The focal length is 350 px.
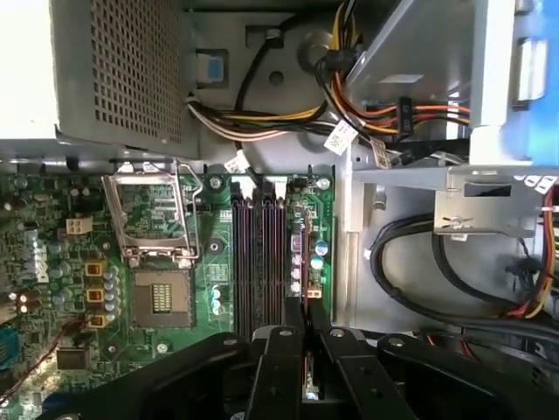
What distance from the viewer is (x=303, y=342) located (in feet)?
0.39

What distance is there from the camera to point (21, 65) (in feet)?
0.28

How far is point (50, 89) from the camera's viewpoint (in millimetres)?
87

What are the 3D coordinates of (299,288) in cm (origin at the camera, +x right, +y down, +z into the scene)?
(1.3, 4.9, 23.0)

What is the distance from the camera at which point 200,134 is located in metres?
0.24

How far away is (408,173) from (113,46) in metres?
0.11

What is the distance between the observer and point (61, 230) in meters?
0.23

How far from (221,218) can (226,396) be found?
0.14 m

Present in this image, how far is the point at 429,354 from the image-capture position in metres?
0.10

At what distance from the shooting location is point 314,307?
0.495 feet

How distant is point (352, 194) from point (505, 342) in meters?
0.15

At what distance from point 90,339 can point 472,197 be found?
0.874ft

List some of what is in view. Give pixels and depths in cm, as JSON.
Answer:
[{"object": "processor socket", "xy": [162, 298], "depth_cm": 24.0}, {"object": "ram", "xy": [305, 255], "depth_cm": 22.8}]

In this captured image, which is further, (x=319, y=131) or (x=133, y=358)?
(x=133, y=358)

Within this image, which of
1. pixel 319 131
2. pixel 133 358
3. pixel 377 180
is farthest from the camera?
pixel 133 358

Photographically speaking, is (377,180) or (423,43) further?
(377,180)

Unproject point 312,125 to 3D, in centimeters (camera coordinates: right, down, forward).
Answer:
(2.1, -5.8, 22.7)

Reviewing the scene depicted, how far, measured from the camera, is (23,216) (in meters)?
0.23
